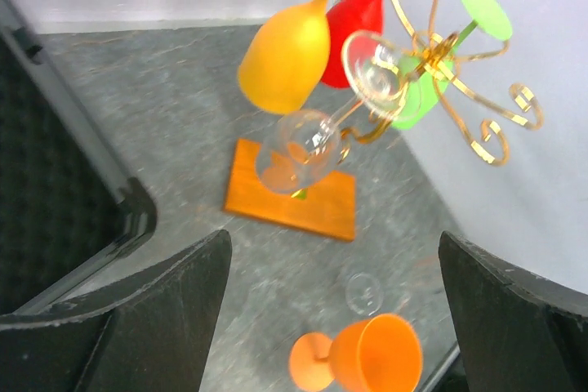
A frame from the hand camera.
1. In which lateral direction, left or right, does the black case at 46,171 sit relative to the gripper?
The answer is left.
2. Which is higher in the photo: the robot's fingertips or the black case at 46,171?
The black case at 46,171 is higher in the photo.
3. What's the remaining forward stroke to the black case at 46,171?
The black case at 46,171 is 4.5 in ahead.
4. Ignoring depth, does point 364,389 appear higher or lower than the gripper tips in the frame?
Point 364,389 is lower in the frame.
